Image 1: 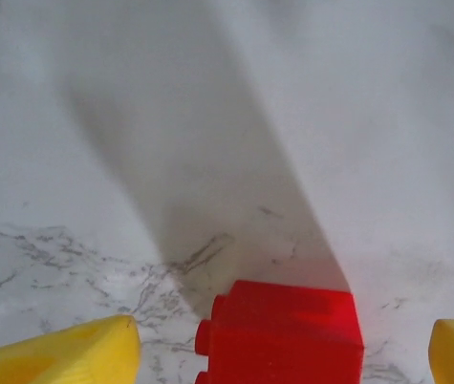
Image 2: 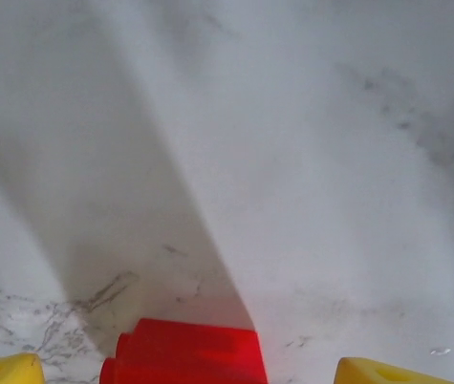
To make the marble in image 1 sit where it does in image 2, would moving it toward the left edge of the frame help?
yes

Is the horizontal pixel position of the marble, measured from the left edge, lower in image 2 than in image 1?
yes

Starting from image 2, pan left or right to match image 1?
left

